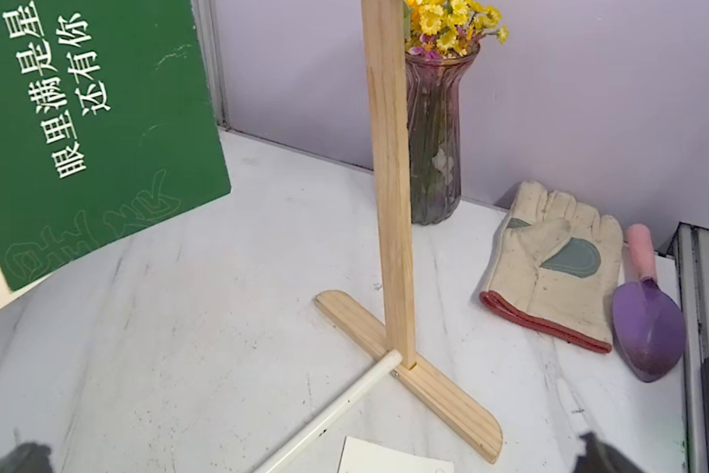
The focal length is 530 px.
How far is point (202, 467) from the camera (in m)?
0.44
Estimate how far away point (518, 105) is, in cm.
69.8
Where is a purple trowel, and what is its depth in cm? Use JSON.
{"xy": [647, 314], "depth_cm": 53.2}
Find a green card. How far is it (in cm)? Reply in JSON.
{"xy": [40, 9], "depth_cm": 20.0}
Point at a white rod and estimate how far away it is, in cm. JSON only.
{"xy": [268, 470], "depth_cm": 43.4}
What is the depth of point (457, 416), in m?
0.46
